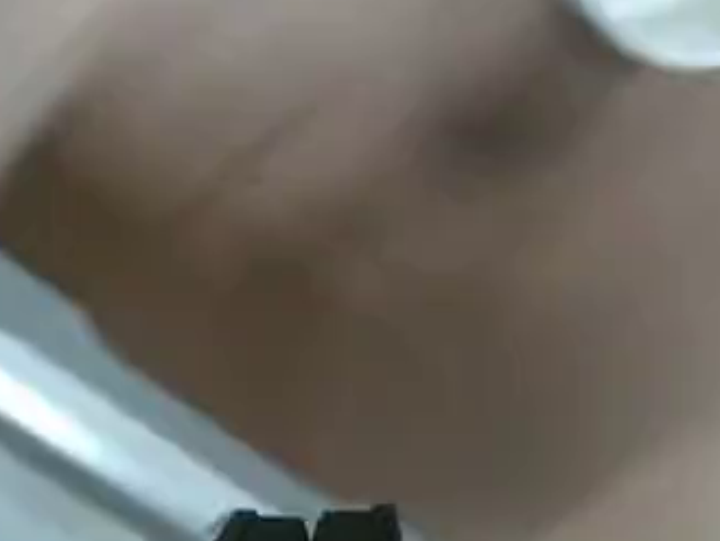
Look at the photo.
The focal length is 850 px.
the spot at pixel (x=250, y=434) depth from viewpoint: 46.4 centimeters
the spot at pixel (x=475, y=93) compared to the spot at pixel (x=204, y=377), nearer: The spot at pixel (x=475, y=93)
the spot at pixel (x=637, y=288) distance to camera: 42.7 centimeters
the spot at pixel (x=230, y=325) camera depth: 43.7 centimeters
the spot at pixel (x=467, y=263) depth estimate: 42.2 centimeters
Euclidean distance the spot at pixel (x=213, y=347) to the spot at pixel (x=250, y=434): 5.7 centimeters
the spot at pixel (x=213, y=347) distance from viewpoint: 44.2 centimeters
